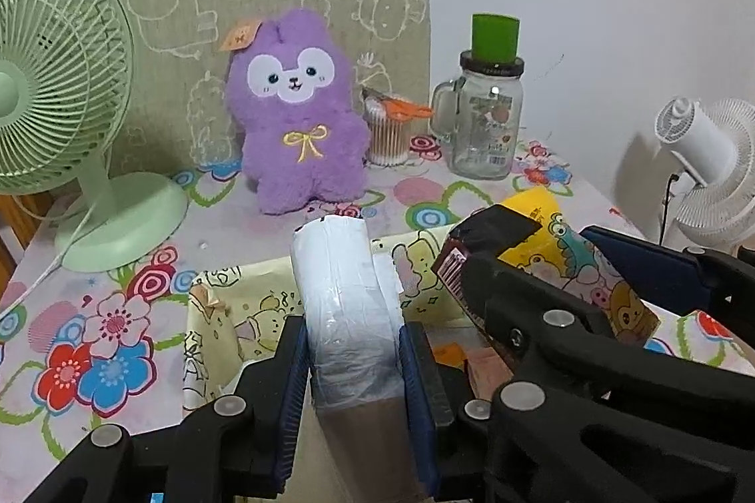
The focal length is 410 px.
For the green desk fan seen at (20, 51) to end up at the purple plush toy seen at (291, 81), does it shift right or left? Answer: right
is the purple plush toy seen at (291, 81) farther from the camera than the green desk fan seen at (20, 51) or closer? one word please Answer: farther
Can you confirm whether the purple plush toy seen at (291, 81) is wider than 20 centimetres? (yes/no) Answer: no
